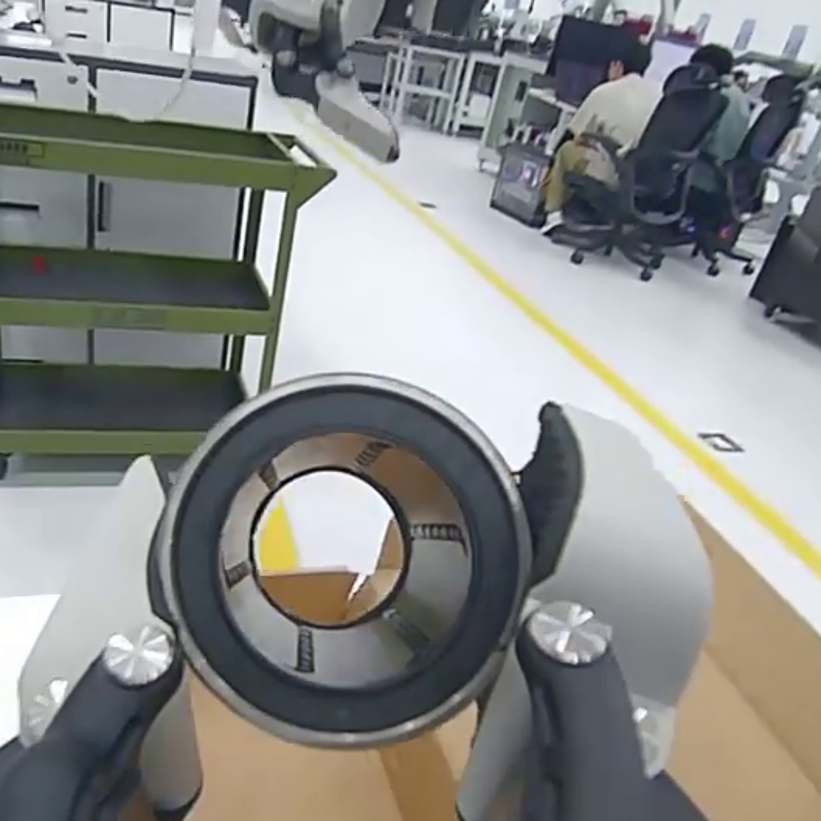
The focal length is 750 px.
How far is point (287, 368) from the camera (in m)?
2.175
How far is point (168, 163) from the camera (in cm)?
131.1
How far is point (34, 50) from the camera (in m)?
1.411
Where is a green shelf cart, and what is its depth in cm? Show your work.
Location: (28, 407)
Opposite edges: (139, 122), (160, 454)
Size in pixels = sqrt((160 - 139)**2 + (454 - 122)**2) = 333 px
Real size ~ 67.8 cm
Depth = focal length * real size / size in pixels = 750 * 67.8 / 333 = 152.7 cm
